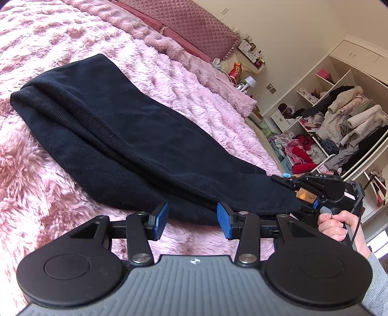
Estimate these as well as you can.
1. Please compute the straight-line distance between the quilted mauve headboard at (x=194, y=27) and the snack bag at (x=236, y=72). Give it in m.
About 0.67 m.
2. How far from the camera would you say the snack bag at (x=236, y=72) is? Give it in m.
The snack bag at (x=236, y=72) sits about 1.70 m away.
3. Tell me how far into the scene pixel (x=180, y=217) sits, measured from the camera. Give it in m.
About 0.19 m from the camera.
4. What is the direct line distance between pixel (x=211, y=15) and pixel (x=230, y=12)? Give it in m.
The distance is about 0.31 m.
